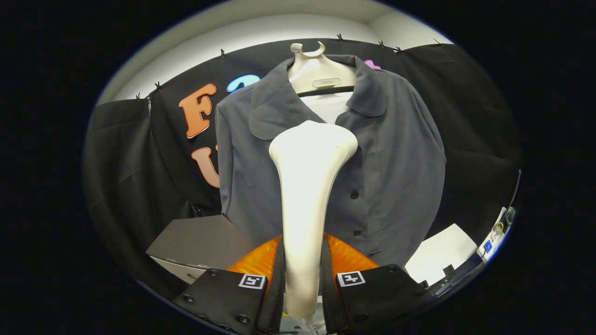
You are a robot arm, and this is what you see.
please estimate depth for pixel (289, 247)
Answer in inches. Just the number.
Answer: 4.3
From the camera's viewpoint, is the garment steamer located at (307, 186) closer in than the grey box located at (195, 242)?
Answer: yes
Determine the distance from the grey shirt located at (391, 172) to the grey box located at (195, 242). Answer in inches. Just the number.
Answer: 24.1
